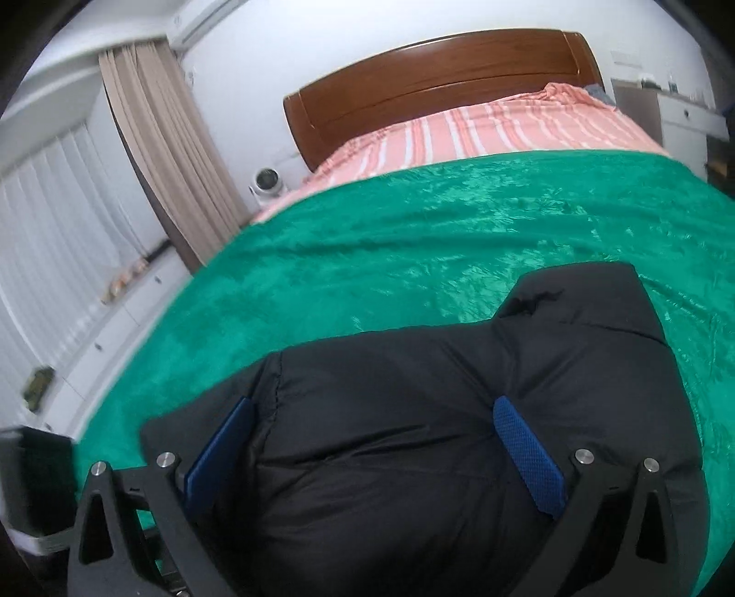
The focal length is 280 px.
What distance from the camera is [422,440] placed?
0.119 meters

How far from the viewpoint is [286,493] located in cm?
10.4

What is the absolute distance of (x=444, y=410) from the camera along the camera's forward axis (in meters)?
0.131

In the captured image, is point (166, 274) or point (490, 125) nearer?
point (490, 125)

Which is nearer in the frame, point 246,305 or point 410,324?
point 410,324

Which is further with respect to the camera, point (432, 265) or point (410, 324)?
point (432, 265)

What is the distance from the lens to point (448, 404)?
13.4cm

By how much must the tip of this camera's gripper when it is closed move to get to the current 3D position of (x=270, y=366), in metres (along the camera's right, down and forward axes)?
(-0.062, -0.006, 0.032)

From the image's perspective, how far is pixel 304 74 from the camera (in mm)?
1176

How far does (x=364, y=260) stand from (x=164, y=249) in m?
1.769

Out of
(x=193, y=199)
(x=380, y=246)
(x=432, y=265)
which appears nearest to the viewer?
(x=432, y=265)

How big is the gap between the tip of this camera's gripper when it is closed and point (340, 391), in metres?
0.021

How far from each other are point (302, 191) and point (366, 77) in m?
0.745

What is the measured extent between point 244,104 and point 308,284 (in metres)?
1.794

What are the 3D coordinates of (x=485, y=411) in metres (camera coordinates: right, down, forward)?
(0.057, 0.048, 0.129)

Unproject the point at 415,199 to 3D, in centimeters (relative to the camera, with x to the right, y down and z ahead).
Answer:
(8.5, -22.8, 53.3)

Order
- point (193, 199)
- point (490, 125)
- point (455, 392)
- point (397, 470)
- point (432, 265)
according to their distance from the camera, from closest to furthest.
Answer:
1. point (397, 470)
2. point (455, 392)
3. point (432, 265)
4. point (490, 125)
5. point (193, 199)

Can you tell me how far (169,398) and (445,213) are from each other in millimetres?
504

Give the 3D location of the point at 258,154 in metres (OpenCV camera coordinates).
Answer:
(-0.765, -1.080, 1.603)

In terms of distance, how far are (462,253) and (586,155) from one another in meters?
0.605

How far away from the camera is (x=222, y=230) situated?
1.683 m

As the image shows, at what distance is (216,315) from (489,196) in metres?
0.516

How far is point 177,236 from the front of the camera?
4.680ft

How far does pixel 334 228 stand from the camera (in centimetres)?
53.2

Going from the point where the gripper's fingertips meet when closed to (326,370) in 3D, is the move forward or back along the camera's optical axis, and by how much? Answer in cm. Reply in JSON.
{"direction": "forward", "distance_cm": 2.4}

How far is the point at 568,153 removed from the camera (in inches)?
21.61

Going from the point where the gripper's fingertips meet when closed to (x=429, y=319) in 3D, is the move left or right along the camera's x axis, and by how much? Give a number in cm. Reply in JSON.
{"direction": "right", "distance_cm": 5.2}
